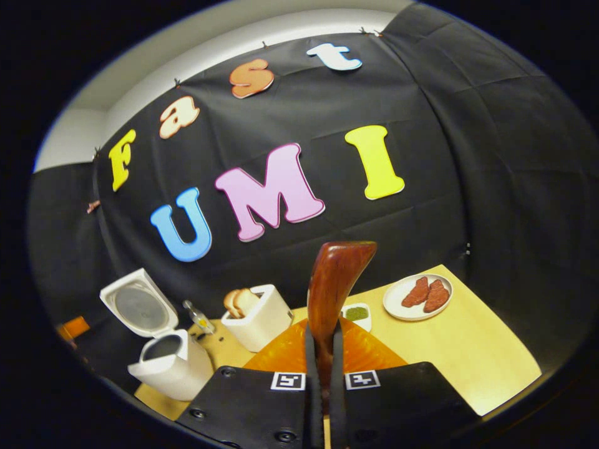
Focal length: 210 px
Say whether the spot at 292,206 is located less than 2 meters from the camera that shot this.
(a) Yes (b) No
(a) Yes
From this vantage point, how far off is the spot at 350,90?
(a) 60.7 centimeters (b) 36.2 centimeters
(a) 60.7 centimeters
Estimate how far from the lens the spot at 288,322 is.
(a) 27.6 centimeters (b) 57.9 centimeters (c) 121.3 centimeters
(b) 57.9 centimeters
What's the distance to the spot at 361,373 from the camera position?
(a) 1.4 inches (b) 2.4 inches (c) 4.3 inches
(b) 2.4 inches
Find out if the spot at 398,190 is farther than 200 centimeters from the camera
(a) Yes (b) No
(b) No
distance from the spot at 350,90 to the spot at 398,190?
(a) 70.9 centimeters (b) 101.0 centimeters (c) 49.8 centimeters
(c) 49.8 centimeters
